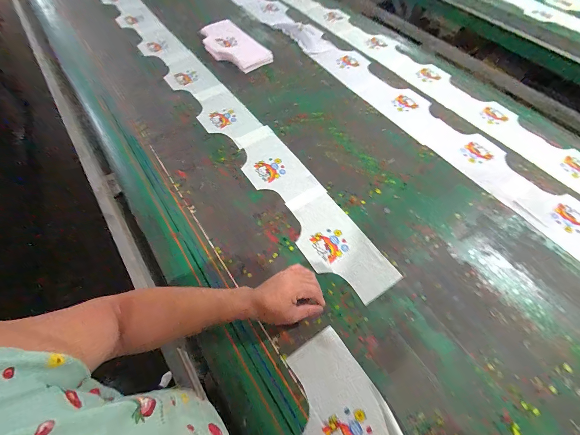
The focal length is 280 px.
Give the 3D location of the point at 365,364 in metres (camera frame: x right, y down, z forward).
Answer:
(0.144, 0.279, 0.526)

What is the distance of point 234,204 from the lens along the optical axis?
2.321 feet

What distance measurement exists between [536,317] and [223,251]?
0.673 meters

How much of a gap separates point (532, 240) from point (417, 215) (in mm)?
266

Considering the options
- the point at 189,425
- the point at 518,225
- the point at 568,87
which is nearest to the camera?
the point at 189,425

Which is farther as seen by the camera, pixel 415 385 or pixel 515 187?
pixel 515 187

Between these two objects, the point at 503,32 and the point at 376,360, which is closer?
the point at 376,360

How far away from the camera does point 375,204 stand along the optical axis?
0.709 metres

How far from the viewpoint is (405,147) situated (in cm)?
79.4

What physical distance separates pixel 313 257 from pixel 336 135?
1.245ft

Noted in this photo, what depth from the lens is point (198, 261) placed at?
626 millimetres

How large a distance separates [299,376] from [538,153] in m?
0.880

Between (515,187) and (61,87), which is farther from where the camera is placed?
(61,87)

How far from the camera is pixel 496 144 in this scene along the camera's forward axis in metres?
0.803

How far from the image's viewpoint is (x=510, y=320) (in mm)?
565

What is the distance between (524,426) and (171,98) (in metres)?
1.189

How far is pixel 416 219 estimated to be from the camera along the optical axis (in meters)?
0.683

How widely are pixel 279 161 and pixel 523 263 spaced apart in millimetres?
636

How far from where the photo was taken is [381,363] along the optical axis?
526 mm

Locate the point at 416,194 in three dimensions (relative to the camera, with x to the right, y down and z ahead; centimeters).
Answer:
(32.8, -5.9, 71.8)

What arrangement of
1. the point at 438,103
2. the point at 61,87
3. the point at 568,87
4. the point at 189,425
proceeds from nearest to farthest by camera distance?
the point at 189,425 < the point at 438,103 < the point at 61,87 < the point at 568,87

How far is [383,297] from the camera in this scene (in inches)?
23.24

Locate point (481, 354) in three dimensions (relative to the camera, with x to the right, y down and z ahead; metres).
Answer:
(0.370, 0.265, 0.536)
